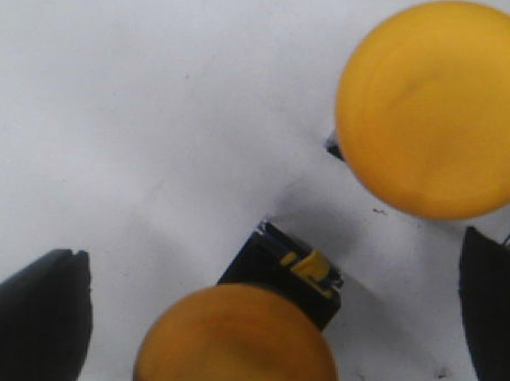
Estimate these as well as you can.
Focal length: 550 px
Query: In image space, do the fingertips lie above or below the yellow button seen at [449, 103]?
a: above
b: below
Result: b
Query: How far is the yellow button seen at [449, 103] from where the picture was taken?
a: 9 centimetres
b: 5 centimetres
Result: a
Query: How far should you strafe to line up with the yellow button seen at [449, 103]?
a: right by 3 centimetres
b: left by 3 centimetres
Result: a
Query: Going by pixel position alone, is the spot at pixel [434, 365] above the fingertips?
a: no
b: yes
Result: a
